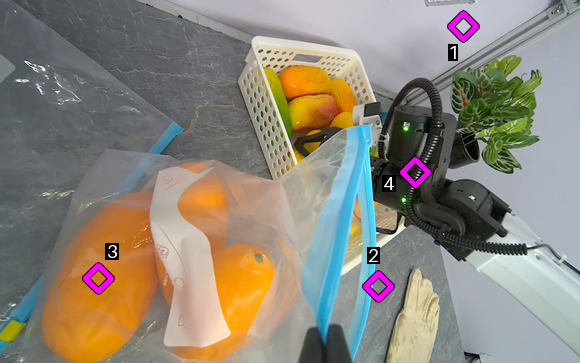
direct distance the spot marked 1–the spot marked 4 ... 52 centimeters
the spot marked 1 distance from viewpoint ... 56 centimeters
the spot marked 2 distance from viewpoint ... 50 centimeters
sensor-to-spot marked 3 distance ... 22 centimeters
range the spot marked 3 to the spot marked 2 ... 45 centimeters
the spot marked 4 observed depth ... 25 centimeters
